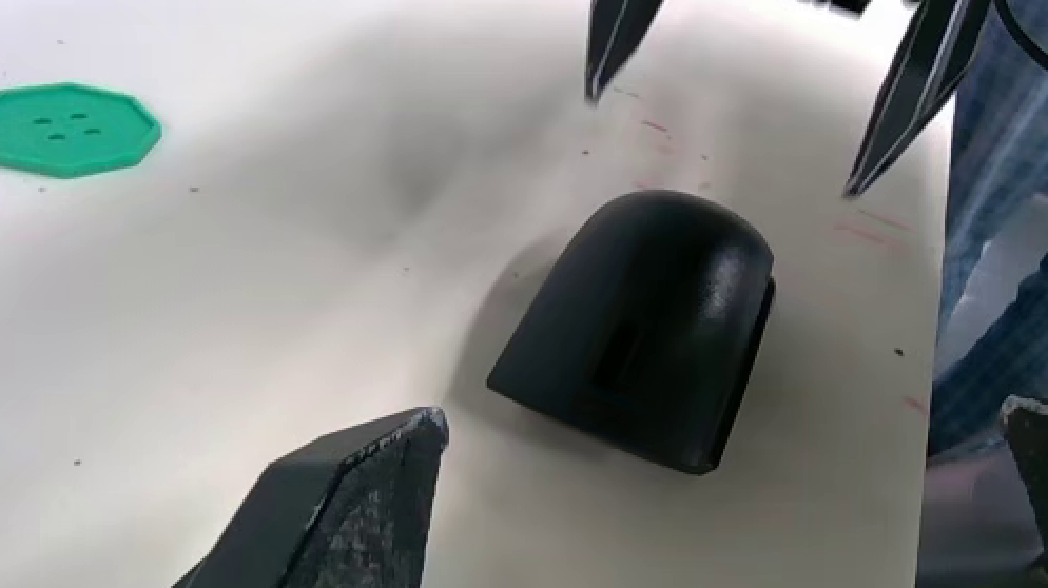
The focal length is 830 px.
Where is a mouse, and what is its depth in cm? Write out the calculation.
Location: (644, 325)
Opposite edges: (549, 274), (751, 363)
Span in the image = √((751 - 549)² + (363 - 274)²) = 221 px
Physical span ≈ 6.2 cm
Depth = focal length × physical span / span in the image = 830 × 6.2 / 221 = 23.3 cm
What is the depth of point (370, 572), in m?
0.08
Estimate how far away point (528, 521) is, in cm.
19.3
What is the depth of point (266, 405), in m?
0.20
